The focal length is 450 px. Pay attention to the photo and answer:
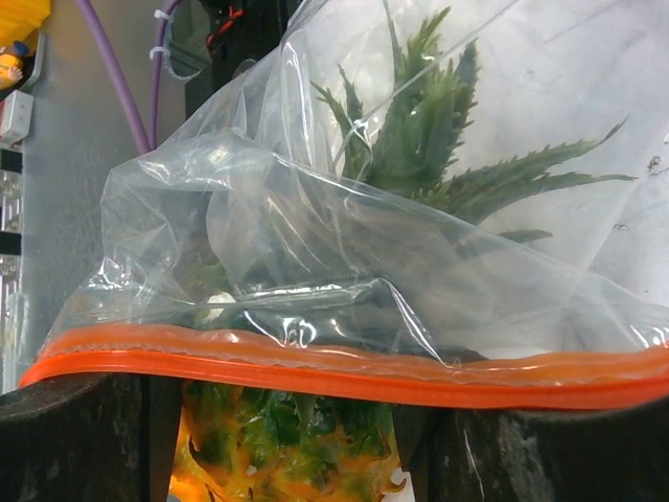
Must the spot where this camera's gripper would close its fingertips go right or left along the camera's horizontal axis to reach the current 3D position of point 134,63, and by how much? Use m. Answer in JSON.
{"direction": "left", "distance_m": 0.178}

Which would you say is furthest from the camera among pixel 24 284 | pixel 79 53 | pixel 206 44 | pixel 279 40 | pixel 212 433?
pixel 24 284

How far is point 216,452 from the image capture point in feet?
0.344

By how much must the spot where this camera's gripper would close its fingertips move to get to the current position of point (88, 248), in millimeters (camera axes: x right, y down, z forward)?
(-237, -22, 299)

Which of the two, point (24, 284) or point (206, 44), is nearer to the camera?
point (206, 44)

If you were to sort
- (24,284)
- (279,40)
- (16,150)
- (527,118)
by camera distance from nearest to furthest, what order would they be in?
(527,118) < (279,40) < (24,284) < (16,150)

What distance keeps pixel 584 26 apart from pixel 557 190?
67 mm

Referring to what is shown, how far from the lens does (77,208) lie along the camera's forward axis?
474 millimetres

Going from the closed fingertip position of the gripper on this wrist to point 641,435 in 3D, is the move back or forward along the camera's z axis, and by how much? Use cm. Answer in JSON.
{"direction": "back", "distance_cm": 11.5}

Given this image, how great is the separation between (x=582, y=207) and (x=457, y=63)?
9.1 centimetres

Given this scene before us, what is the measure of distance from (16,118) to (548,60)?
2.121 ft

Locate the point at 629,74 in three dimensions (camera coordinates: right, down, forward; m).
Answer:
(0.112, -0.067, 0.177)

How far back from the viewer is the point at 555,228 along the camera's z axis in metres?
0.190

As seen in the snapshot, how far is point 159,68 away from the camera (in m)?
0.389

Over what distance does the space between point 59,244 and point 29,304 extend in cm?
10.2

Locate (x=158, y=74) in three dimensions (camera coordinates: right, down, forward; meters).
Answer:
(-0.155, -0.154, 0.389)

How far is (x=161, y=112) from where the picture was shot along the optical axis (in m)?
0.382

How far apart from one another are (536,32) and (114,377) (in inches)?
8.26

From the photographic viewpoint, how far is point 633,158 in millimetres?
173

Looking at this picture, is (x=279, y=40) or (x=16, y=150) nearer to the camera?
(x=279, y=40)

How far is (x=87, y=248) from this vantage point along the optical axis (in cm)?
45.0

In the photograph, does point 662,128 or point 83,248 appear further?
point 83,248

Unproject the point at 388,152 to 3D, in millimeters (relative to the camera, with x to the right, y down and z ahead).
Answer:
(25, -47, 218)

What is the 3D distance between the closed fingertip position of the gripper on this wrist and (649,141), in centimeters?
14.5

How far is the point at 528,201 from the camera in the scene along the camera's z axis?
0.655ft

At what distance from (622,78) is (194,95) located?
28.5 cm

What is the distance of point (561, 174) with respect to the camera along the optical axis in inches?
7.52
